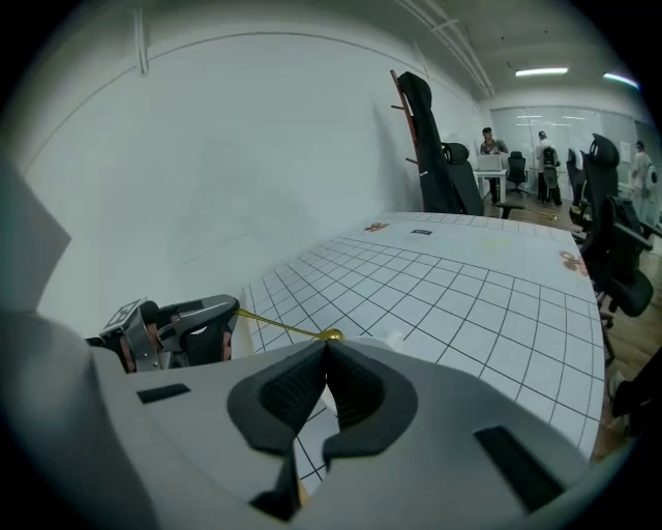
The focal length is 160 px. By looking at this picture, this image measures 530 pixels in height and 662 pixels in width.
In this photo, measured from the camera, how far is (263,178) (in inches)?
24.88

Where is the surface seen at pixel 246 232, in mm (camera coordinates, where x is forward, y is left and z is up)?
(655, 384, 135)

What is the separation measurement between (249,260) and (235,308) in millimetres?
571

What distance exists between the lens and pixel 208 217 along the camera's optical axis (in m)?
0.560

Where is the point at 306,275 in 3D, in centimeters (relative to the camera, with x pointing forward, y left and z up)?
(57.5, 9.1, -5.1)

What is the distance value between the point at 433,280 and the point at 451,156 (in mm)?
1005

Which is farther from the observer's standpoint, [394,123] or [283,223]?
[394,123]

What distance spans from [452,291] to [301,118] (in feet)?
3.166

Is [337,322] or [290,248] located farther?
[290,248]

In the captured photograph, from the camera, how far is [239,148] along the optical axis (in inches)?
21.41

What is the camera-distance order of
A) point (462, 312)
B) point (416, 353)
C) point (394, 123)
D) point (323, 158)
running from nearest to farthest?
point (416, 353) → point (462, 312) → point (323, 158) → point (394, 123)

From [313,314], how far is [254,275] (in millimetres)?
471

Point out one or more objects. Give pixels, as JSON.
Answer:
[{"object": "spoon", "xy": [279, 325]}, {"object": "cup", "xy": [390, 341]}]

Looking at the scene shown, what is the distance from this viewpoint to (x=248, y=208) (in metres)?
0.636

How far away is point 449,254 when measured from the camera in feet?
1.322

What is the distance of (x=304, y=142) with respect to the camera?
2.211 ft

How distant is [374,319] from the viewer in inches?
12.16

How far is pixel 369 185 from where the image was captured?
0.927 metres
